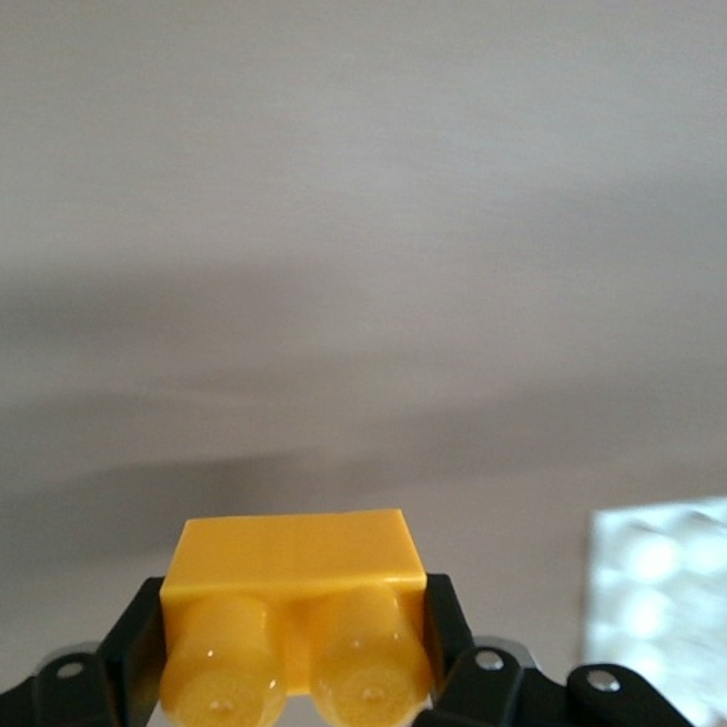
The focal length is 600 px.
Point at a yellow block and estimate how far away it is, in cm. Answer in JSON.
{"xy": [282, 606], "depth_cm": 13.6}
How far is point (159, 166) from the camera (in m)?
0.230
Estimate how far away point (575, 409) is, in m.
0.279
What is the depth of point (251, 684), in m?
0.122
